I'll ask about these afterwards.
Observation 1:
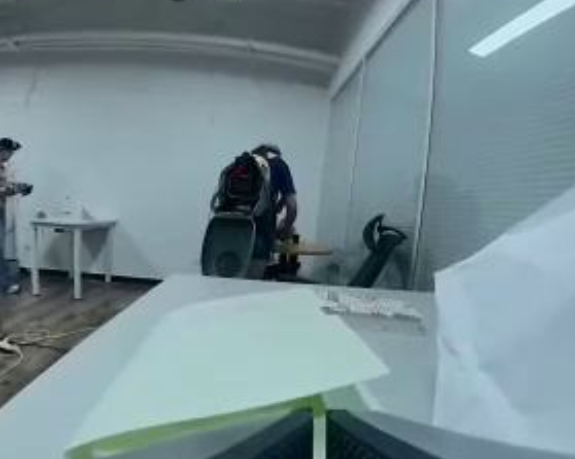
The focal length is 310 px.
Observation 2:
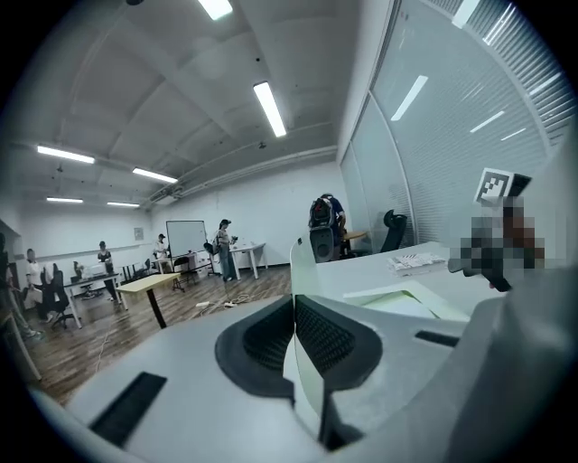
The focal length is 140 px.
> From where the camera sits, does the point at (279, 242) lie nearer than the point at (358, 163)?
no
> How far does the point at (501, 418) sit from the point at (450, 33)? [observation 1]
5.2 feet
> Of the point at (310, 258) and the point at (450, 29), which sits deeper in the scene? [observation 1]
the point at (310, 258)
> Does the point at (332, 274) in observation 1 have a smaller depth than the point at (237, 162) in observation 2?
yes
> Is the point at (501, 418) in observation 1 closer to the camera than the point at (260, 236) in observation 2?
yes
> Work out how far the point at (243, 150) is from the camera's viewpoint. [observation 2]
11.8 feet
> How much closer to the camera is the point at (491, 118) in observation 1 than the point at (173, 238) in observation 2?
5.9 feet
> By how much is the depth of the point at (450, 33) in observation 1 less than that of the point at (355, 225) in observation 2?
5.6 feet
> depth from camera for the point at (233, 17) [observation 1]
11.0 feet
